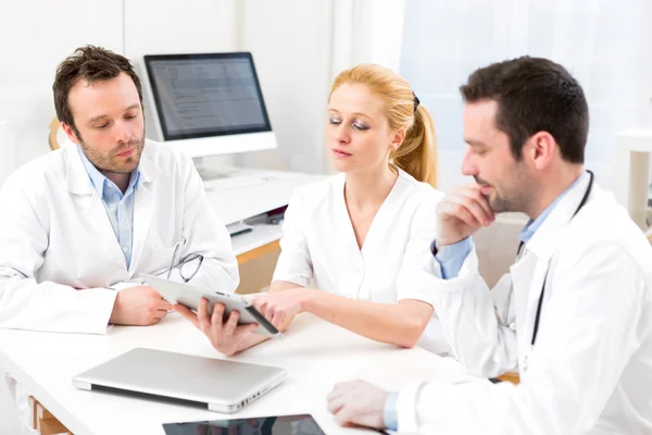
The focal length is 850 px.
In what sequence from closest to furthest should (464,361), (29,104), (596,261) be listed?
(596,261) → (464,361) → (29,104)

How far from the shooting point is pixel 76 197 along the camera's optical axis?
2.00m

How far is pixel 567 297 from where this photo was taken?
122cm

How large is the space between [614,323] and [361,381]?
16.2 inches

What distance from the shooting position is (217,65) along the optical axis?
11.8 feet

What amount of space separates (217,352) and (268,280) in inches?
74.4

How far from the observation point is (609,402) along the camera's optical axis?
1.31 m

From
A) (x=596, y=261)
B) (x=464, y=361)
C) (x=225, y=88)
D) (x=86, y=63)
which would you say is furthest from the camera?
(x=225, y=88)

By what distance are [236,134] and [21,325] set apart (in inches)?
76.4

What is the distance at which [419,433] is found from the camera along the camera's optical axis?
127 centimetres

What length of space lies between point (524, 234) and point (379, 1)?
236cm

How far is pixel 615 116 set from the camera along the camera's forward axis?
3.23 meters

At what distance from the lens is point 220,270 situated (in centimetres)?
213

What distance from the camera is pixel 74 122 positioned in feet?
6.72

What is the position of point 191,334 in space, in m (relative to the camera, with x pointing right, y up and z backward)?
(-0.27, -0.24, -1.72)

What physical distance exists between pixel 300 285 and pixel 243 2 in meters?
2.23

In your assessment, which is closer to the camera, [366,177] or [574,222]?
[574,222]

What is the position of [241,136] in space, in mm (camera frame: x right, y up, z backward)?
(-354, 340, -3588)

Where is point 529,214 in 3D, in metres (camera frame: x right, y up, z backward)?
(0.33, 0.00, -1.39)

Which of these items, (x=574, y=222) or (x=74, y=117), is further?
(x=74, y=117)

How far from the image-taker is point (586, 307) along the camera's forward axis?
1.21 meters

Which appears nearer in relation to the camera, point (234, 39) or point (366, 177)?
point (366, 177)

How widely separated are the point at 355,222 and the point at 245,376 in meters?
0.73
